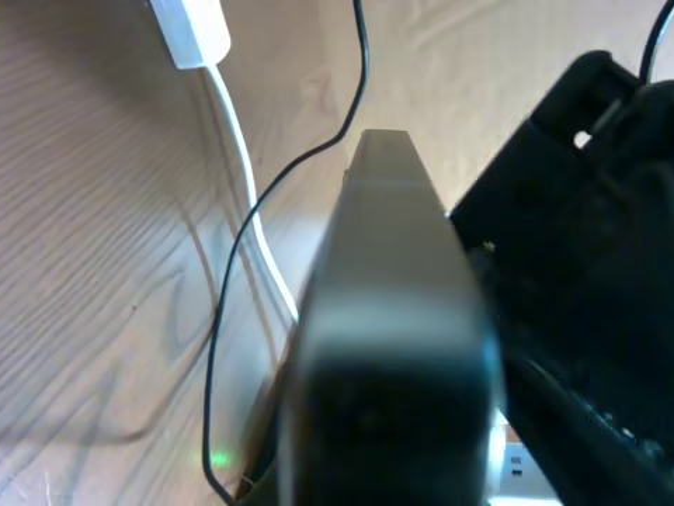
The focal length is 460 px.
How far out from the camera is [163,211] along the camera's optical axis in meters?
0.32

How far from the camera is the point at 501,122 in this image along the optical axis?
727 millimetres

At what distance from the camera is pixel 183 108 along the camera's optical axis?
348 millimetres

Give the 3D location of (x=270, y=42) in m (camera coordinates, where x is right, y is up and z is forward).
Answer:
(-0.074, 0.236, 0.516)

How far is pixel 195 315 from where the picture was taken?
35.2cm

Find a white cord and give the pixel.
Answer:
(245, 158)

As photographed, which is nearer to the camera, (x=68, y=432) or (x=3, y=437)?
(x=3, y=437)

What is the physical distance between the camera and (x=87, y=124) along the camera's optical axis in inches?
10.27

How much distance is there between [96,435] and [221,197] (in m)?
0.21

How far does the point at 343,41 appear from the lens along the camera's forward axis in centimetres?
71.7

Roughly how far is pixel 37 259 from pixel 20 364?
49mm

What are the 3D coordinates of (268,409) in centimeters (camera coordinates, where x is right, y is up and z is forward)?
(-6.8, -15.8, 46.7)

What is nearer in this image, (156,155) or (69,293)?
(69,293)

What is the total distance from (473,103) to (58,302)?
25.96 inches

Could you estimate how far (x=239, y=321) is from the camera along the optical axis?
0.42 meters

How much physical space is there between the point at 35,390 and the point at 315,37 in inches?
24.09

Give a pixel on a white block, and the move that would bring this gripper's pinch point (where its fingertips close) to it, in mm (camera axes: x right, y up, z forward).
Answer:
(190, 28), offset (-108, 190, 229)

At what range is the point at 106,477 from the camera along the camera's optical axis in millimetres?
262

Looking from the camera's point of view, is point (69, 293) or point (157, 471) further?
point (157, 471)
